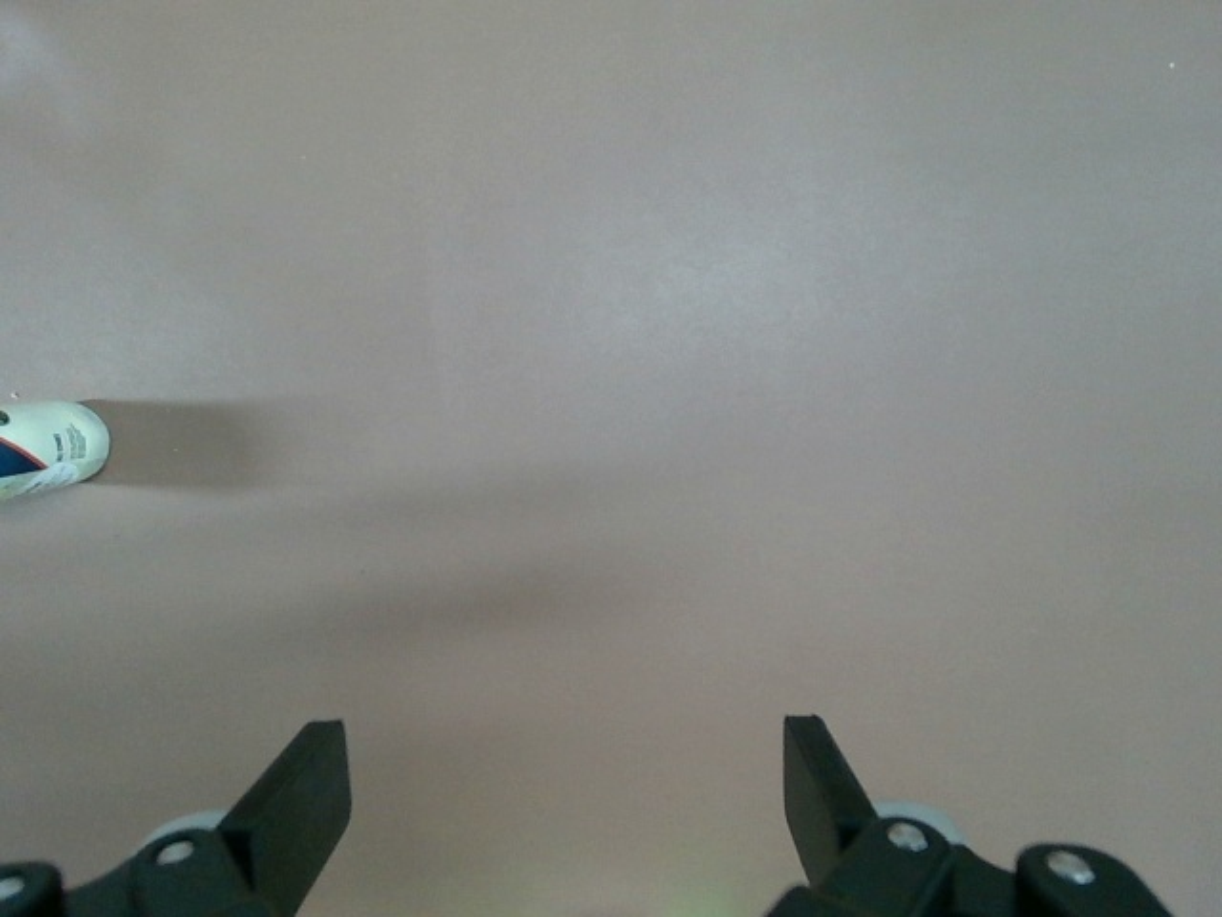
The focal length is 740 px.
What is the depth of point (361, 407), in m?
0.65
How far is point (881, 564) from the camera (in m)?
0.68
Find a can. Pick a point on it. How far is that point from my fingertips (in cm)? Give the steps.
Where the fingertips would meet: pixel (566, 730), depth ≈ 16.4 cm
Can: pixel (52, 440), depth ≈ 56.9 cm
Forward = object depth - fingertip depth = 56.9 - 16.4 = 40.5 cm
Right of the fingertips ≈ -42.7 cm
Down from the fingertips ≈ -7.6 cm
Straight-line distance = sqrt(forward^2 + right^2 + down^2) = sqrt(40.5^2 + (-42.7)^2 + (-7.6)^2) = 59.3 cm
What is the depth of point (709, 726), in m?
0.69
